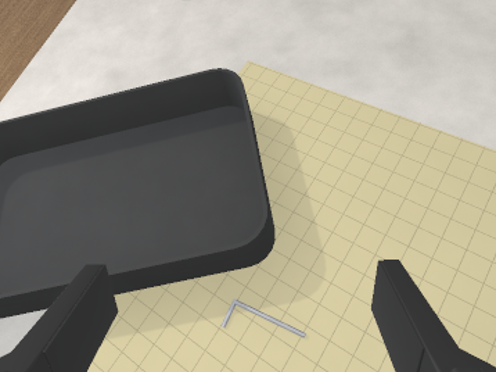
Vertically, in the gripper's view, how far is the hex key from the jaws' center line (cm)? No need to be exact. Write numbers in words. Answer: seven centimetres down
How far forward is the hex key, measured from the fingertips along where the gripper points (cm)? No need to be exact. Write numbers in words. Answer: six centimetres
